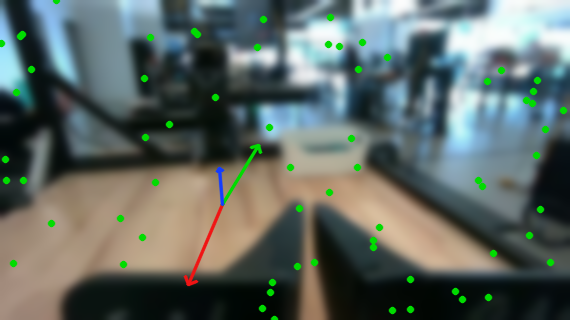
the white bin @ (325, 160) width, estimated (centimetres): 18.9
